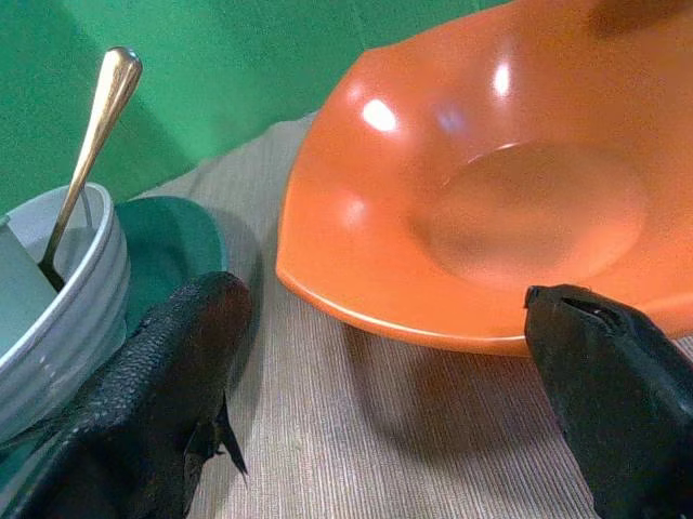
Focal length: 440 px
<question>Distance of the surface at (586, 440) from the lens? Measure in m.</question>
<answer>Around 0.076 meters.</answer>
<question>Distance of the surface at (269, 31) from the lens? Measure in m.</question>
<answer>Around 0.290 meters.</answer>
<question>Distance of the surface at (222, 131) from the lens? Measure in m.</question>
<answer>Around 0.328 meters.</answer>
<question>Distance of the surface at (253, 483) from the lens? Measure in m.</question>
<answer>Around 0.160 meters.</answer>
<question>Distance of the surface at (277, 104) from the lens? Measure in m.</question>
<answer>Around 0.322 meters.</answer>
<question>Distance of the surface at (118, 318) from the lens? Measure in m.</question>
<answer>Around 0.197 meters.</answer>
